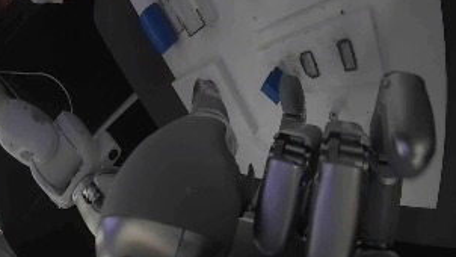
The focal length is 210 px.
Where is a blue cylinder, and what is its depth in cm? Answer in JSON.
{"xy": [154, 21], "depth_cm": 25.9}
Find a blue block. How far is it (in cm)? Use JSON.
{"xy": [271, 86], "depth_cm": 18.6}
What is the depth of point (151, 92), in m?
0.509
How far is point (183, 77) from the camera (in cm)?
32.0
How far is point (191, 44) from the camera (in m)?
0.278
